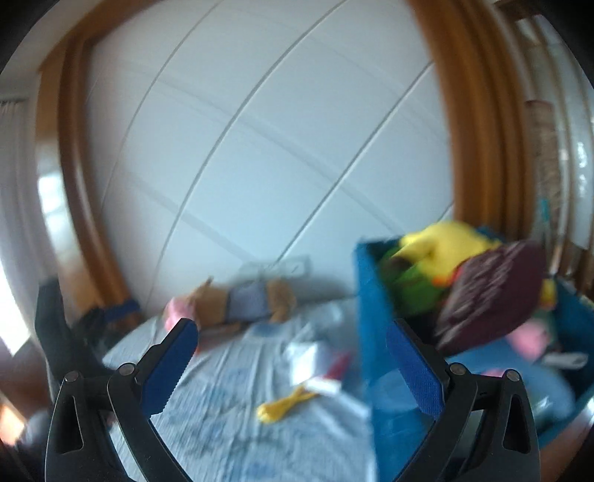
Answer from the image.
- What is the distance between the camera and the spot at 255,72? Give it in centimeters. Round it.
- Somewhere near 61 centimeters.
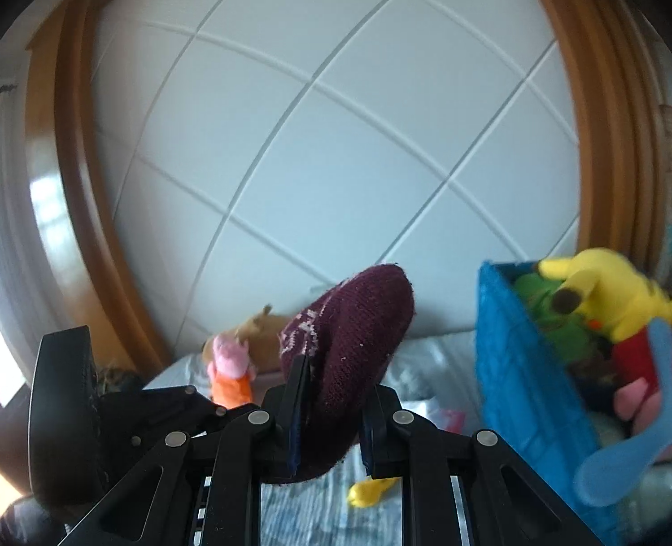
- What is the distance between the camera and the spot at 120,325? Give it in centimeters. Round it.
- Somewhere near 79 centimeters.
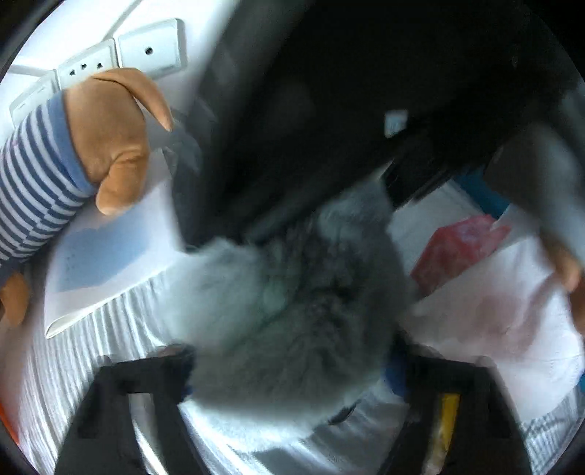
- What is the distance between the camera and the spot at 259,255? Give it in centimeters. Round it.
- Somewhere near 10 centimeters.
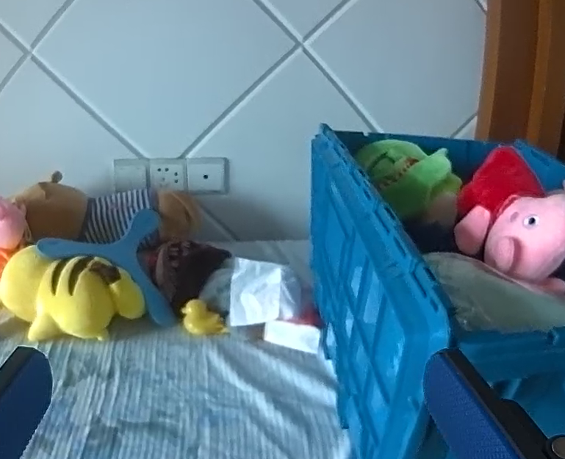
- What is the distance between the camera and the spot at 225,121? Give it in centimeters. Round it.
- Somewhere near 98 centimeters.
